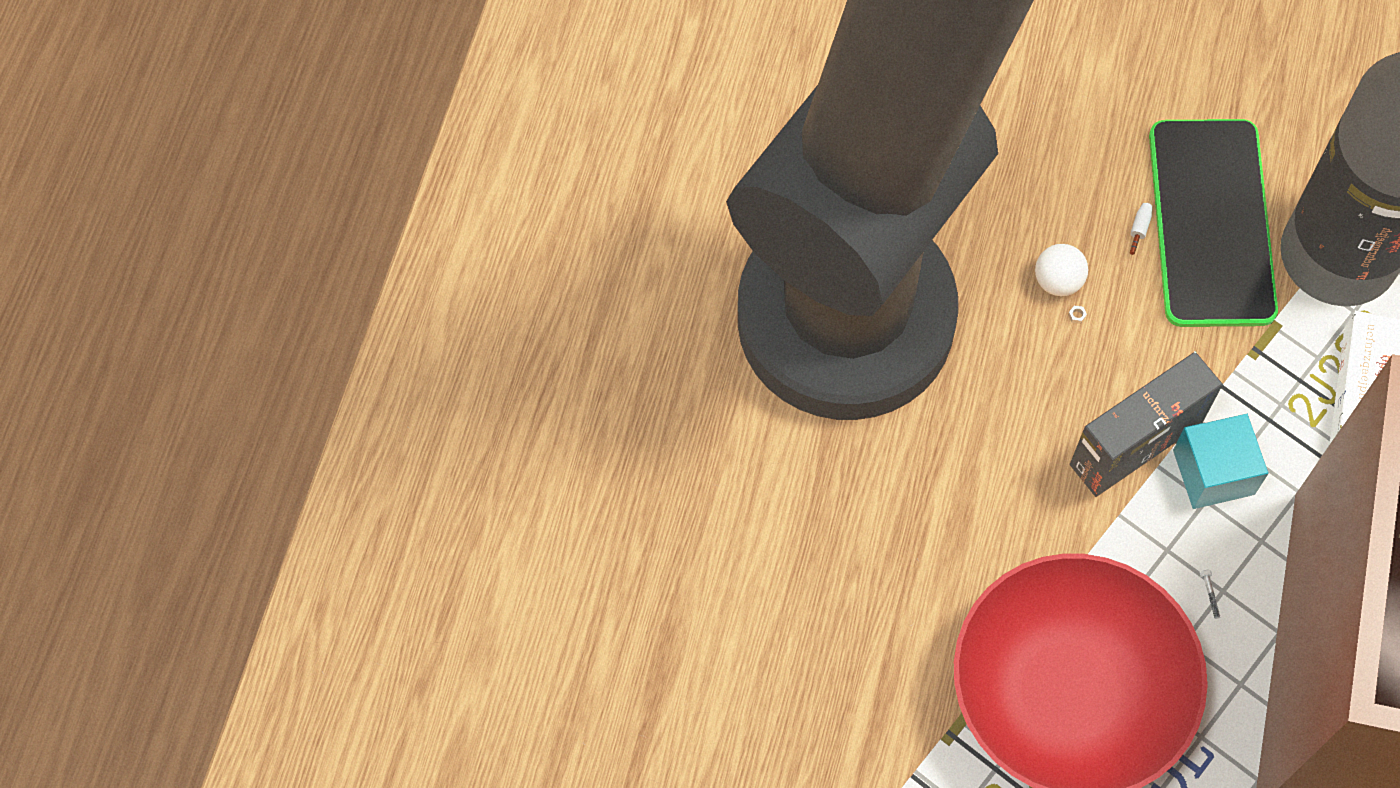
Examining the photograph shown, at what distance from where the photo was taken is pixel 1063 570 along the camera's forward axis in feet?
4.438

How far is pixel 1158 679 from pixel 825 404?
0.257 metres

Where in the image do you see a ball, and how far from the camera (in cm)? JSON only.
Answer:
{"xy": [1061, 270], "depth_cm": 142.7}

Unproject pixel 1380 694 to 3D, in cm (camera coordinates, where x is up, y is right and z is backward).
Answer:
(-17.7, 40.1, -135.1)

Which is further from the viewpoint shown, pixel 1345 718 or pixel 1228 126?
pixel 1228 126

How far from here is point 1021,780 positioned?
1296 mm

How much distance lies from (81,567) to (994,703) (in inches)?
51.53

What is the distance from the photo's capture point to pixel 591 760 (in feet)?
4.417

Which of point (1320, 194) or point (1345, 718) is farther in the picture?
point (1320, 194)

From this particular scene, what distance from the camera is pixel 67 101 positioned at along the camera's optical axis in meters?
2.576

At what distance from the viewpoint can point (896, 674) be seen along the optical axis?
4.473 ft

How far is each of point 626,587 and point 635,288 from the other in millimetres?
198

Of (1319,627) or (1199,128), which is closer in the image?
(1319,627)

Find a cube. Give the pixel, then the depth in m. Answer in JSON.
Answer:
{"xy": [1220, 461], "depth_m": 1.367}

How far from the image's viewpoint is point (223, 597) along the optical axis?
2.357 metres

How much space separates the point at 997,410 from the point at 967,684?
0.614 feet

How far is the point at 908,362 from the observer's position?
4.595ft

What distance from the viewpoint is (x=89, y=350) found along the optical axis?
2462 mm

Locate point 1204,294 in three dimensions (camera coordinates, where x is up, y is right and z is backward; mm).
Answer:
(63, 318, -1445)
